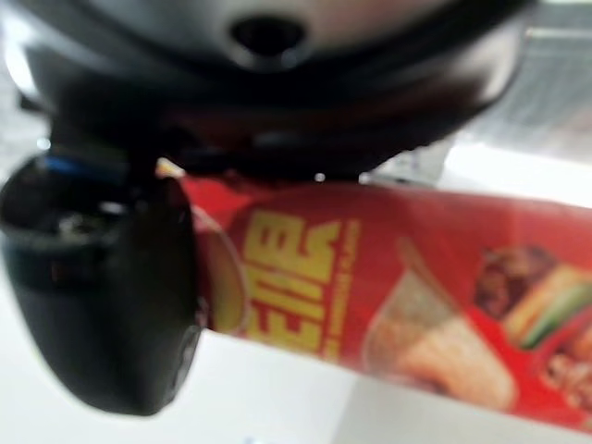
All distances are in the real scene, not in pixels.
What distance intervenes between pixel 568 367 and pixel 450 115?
0.073 meters

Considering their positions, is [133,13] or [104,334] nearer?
[133,13]

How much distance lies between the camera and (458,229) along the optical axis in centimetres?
8.3

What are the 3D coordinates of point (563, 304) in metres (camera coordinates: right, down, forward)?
(0.070, 0.019, 0.072)

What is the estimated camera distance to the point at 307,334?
8.5 centimetres

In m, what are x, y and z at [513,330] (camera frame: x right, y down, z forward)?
(0.059, 0.027, 0.076)

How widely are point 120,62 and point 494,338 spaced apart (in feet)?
0.342

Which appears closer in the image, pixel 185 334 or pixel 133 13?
pixel 133 13

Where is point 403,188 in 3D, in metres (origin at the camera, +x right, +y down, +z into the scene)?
(0.035, -0.013, 0.088)

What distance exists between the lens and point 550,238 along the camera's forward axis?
7.7 cm

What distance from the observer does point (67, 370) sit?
7.2cm

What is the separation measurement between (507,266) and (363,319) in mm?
43

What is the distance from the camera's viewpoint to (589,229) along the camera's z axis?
7.5 centimetres

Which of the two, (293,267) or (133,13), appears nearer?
(133,13)

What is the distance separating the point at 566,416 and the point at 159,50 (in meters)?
0.120

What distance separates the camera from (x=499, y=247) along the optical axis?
80mm

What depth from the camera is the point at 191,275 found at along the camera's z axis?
8.5 cm

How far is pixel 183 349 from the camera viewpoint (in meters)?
0.089

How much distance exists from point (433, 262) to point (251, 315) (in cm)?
5.7

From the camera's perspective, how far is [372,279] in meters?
0.080
